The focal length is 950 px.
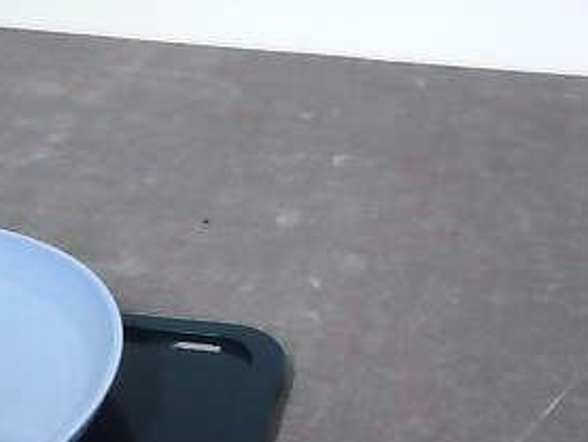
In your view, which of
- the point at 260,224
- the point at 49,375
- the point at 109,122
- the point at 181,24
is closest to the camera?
the point at 49,375

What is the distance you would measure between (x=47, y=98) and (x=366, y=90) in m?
0.21

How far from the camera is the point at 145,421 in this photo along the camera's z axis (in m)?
0.34

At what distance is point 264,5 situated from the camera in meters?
0.72

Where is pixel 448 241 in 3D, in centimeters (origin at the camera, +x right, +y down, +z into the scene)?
(7.7, 1.0, 47.1)

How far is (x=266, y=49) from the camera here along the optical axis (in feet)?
2.40

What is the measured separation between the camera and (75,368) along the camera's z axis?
33.7 cm

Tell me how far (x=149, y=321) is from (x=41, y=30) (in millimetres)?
435

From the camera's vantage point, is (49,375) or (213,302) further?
(213,302)

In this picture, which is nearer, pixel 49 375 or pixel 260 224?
pixel 49 375

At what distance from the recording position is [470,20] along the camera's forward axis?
699 millimetres

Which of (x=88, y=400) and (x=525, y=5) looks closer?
(x=88, y=400)

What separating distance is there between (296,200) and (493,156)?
13.6 centimetres

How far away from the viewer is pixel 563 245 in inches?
18.50

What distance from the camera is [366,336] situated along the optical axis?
1.289ft

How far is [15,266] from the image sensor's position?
38.7cm

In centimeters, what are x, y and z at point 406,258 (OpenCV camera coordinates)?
(5.4, 1.8, 45.4)

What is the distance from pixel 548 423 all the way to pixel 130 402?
15.3 centimetres

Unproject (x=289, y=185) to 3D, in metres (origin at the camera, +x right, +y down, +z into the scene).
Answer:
(-0.002, -0.019, 0.522)

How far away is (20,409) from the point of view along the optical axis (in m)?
0.33

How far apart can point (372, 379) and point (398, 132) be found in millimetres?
261

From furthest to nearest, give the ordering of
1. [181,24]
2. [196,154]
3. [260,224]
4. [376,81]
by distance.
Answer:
[181,24] → [376,81] → [196,154] → [260,224]

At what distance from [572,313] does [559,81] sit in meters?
0.32
